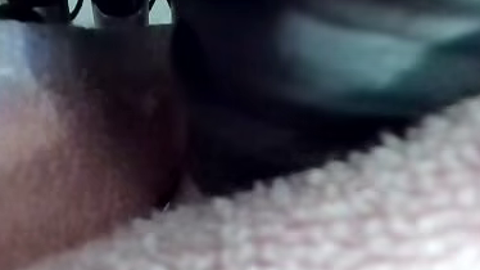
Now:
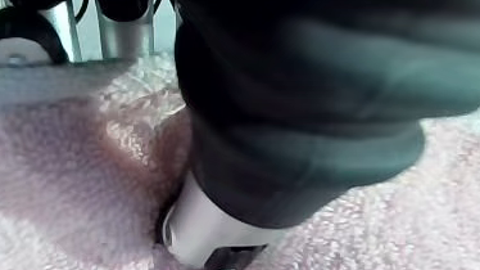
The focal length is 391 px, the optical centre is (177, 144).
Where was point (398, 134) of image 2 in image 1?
moved
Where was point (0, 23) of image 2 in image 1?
moved
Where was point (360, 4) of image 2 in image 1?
on the gripper
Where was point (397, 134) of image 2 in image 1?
moved
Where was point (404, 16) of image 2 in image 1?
on the gripper
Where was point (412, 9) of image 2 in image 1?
on the gripper
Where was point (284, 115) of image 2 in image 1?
on the gripper
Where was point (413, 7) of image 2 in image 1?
on the gripper
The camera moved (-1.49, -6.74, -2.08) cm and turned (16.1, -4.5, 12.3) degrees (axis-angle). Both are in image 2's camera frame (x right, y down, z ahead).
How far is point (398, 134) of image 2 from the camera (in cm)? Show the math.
In image 1: it moved, so can't triangulate
Depth ≈ 7.3 cm
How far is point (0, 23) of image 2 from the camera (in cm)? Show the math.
In image 1: it moved, so can't triangulate
Depth ≈ 13.2 cm
